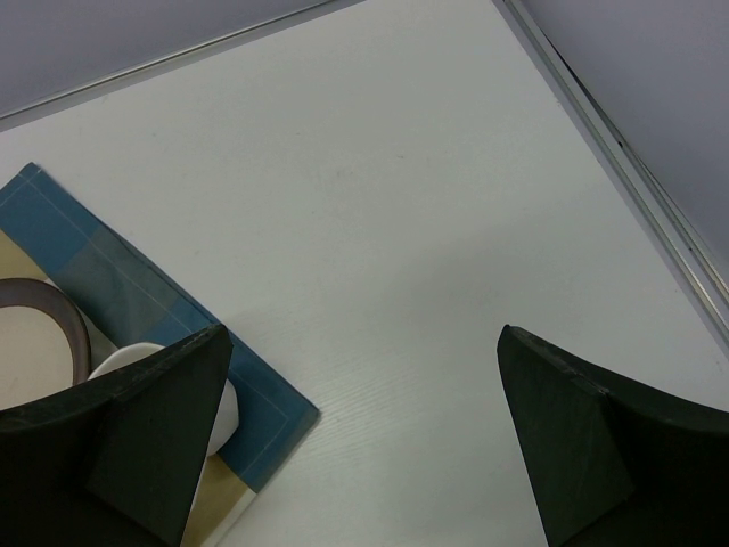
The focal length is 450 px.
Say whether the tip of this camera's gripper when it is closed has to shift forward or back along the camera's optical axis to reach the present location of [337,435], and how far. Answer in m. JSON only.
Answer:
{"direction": "forward", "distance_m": 0.228}

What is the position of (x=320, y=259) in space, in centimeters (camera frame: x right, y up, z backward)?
(-3.9, 1.2, -43.9)

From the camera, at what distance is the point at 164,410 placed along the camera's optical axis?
10.3 centimetres

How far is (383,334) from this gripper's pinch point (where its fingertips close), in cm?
25.8

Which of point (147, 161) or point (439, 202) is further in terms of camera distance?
point (147, 161)

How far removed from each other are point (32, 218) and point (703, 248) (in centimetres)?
70.3

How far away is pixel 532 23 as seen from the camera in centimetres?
53.6

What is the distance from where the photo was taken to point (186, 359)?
0.115 m

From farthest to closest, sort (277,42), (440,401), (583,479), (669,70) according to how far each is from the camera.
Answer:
1. (277,42)
2. (669,70)
3. (440,401)
4. (583,479)

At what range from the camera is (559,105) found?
470 mm

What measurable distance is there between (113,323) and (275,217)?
0.191m

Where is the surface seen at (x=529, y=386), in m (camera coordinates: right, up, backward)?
(0.045, -0.031, -0.119)

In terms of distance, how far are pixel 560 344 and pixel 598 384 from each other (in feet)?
1.041

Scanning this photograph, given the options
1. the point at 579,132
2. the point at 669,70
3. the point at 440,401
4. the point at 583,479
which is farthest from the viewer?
the point at 579,132

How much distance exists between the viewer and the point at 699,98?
382mm

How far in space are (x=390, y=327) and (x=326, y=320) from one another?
0.194 ft

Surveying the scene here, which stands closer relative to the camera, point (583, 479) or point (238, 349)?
point (583, 479)

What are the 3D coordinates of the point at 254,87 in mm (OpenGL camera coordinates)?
(-126, 221, -534)

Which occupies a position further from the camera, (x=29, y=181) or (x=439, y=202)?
(x=29, y=181)

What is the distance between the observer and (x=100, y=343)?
43.4cm

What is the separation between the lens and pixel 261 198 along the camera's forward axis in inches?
18.65

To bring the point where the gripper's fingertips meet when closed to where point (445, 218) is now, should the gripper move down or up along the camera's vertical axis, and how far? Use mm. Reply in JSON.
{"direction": "up", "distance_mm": 73}

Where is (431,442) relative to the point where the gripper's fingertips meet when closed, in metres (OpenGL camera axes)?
(0.058, -0.119, -0.217)

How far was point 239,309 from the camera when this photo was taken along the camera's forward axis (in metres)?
0.431

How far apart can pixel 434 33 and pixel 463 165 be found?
0.190 metres

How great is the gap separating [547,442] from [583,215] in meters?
0.365

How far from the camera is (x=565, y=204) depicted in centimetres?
42.5
